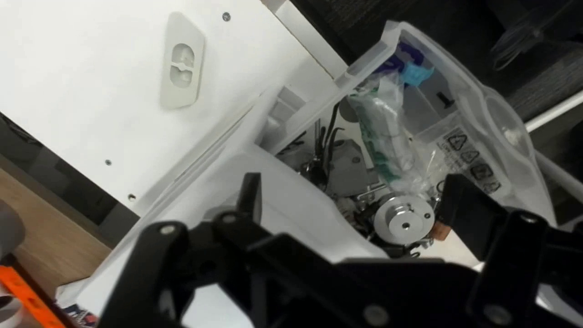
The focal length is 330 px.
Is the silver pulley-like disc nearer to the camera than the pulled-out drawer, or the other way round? The pulled-out drawer, by the look of it.
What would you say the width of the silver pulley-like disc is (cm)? 4.2 cm, roughly.
